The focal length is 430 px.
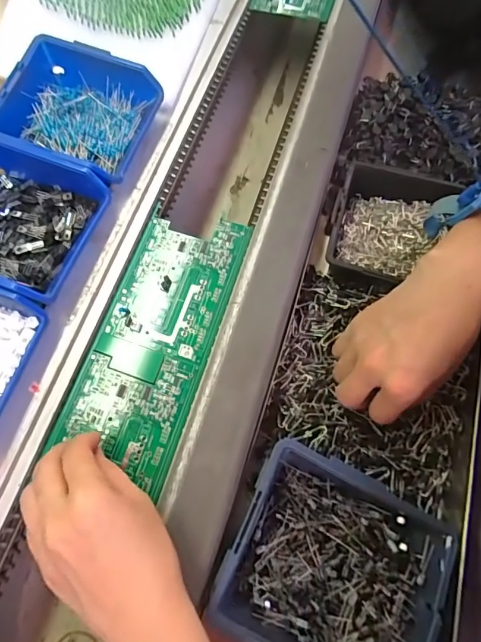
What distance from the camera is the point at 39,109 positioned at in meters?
0.371

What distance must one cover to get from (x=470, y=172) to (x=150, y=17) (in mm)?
386

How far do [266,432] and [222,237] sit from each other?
0.173m

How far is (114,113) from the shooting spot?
0.379 metres

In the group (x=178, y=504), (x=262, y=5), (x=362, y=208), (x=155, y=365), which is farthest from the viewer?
(x=262, y=5)

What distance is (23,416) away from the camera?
1.076 feet

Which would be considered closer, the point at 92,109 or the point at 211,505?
the point at 211,505

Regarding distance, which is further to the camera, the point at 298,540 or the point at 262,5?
the point at 262,5

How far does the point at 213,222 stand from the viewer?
501 mm

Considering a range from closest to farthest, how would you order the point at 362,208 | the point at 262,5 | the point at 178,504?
the point at 178,504
the point at 362,208
the point at 262,5

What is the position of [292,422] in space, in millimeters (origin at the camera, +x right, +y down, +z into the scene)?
(39, 76, 370)

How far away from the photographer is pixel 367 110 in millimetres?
450

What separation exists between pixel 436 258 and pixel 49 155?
0.318m

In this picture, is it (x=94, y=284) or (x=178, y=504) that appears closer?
(x=178, y=504)

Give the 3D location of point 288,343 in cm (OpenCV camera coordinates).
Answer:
(3.8, 1.3, 38.5)

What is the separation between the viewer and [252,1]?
18.05 inches

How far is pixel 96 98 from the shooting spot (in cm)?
38.0

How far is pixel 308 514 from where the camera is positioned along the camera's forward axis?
348 millimetres

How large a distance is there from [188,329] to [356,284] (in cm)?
16.5

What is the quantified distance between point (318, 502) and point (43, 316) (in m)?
0.251

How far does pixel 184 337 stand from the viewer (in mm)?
360

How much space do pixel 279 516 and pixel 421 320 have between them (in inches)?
7.04

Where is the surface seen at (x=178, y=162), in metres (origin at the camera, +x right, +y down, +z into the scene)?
(-0.065, -0.164, 0.404)
